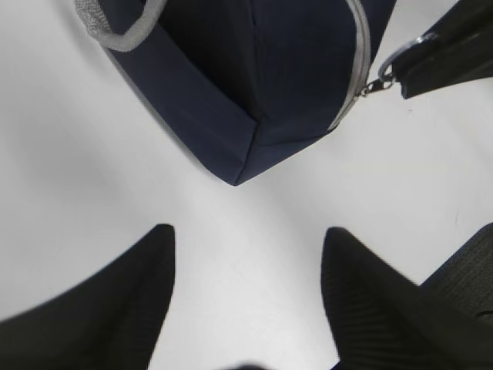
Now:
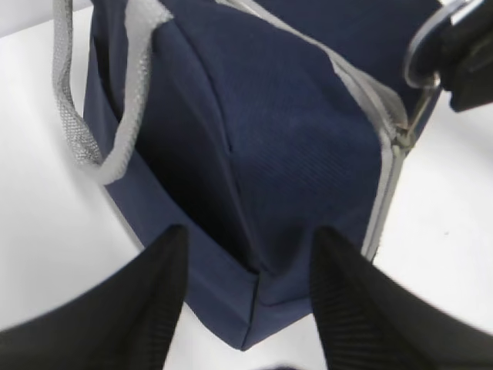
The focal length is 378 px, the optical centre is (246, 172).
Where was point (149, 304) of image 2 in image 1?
on the gripper
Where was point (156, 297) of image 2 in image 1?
on the gripper
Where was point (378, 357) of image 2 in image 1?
on the gripper
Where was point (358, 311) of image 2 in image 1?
on the gripper
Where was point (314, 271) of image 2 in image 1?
on the gripper
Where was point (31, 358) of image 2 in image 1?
on the gripper
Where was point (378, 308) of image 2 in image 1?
on the gripper
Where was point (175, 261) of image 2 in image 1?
on the gripper
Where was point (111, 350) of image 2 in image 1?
on the gripper
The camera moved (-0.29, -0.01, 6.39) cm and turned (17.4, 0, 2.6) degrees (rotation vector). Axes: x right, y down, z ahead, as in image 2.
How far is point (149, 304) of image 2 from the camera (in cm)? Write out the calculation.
Match in image 1: it moves with the camera, so can't triangulate
Depth: about 7.8 cm
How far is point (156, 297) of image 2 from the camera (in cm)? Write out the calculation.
Match in image 1: it moves with the camera, so can't triangulate
Depth: about 8.5 cm
